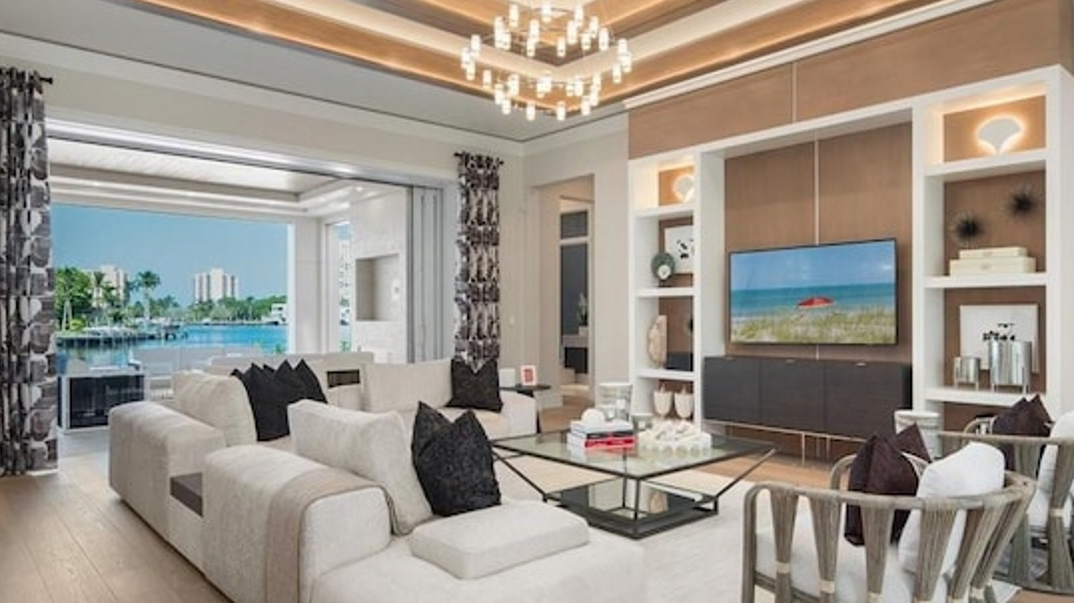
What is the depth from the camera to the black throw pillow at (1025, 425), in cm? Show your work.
Opposite edges: (1000, 448), (1052, 420)
Actual span across the line of sight ≈ 28.6 cm
Apparent span = √((1052 − 1000)² + (448 − 420)²) = 59 px
Focal length ≈ 720 px
Distance from the camera = focal length × actual span ÷ apparent span = 720 × 28.6 ÷ 59 = 349.0 cm
